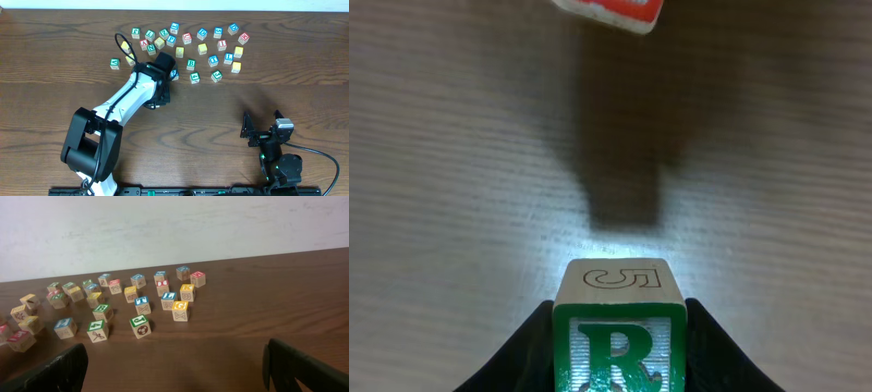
Centering the tool tip on the letter blocks at [140, 326] calls for a sideways translation of 6.1 cm left.
The fingertips would come level with the letter blocks at [140, 326] after a forward move of 20.1 cm.
